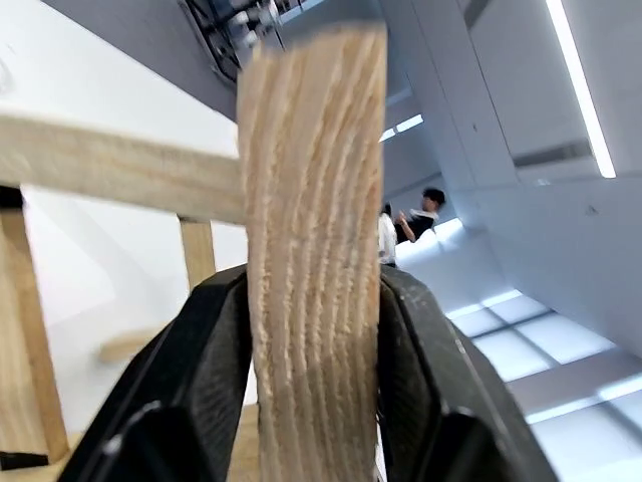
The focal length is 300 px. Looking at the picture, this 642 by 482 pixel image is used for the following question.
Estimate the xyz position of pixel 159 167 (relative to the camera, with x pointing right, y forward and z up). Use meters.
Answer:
(-0.046, 0.088, 0.026)

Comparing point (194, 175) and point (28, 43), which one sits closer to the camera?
point (194, 175)

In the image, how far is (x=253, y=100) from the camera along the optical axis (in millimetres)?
69

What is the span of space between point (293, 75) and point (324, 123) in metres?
0.012

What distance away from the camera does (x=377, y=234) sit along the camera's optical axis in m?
0.070

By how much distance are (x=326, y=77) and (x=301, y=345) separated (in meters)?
0.061

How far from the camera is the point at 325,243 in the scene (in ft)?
0.227

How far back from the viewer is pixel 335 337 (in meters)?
0.071

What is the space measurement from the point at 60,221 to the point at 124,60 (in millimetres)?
383

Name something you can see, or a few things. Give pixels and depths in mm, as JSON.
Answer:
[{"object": "crossbar", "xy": [111, 167], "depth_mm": 90}]

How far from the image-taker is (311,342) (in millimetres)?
71

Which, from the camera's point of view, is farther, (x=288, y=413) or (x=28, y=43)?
(x=28, y=43)

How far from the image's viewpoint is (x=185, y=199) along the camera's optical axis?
0.089 meters

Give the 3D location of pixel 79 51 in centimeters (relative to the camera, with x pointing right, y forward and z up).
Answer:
(-33.9, 42.0, 28.8)

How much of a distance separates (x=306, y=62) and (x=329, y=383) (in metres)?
0.074

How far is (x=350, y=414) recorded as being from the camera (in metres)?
0.074

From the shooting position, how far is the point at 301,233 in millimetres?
69

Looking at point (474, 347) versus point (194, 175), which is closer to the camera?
point (474, 347)
